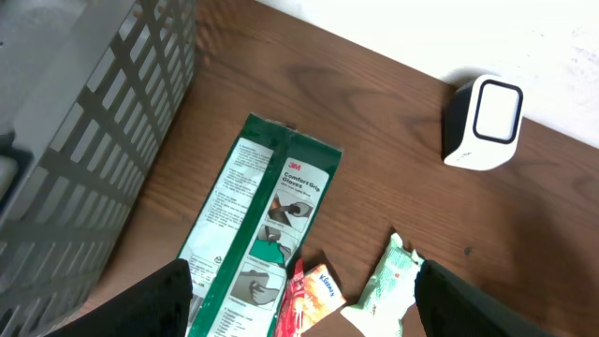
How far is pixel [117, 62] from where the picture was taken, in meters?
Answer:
Estimated at 0.174 meters.
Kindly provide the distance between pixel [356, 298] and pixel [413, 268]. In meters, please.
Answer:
Just about 0.083 meters.
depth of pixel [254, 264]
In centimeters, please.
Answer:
It's roughly 34.9 centimeters from the lens.
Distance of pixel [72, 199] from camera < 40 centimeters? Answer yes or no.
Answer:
yes
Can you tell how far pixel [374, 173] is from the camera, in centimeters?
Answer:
That's 44.7 centimeters.
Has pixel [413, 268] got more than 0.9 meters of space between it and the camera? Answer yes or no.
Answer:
no
